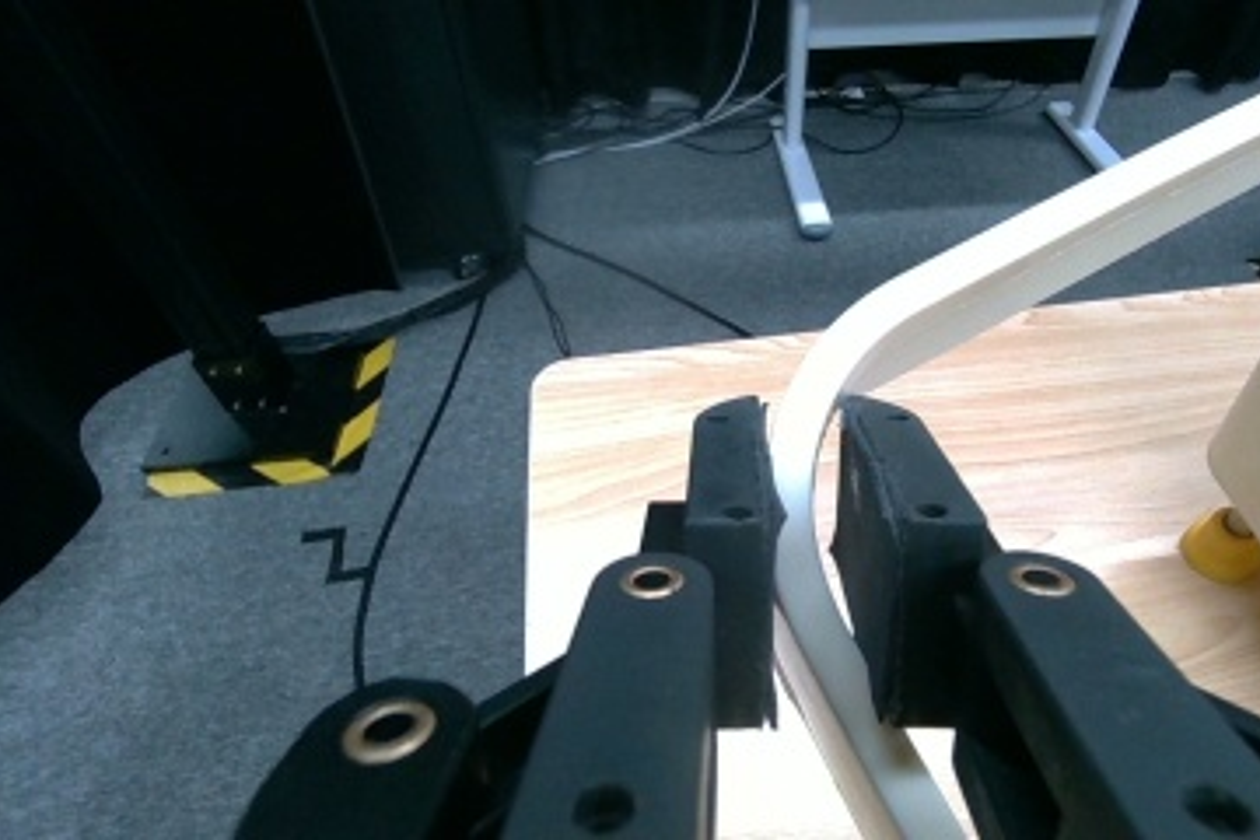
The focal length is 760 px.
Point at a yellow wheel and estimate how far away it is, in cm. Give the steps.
Location: (1223, 551)
Edges: (1201, 522), (1244, 578)
Apparent size = sqrt((1244 - 1201)^2 + (578 - 522)^2) = 71 px
Real size ≈ 3.4 cm
Depth = focal length * real size / apparent size = 760 * 3.4 / 71 = 36.4 cm
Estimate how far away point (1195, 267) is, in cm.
155.9
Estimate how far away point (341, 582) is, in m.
1.075
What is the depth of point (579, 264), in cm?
157.4
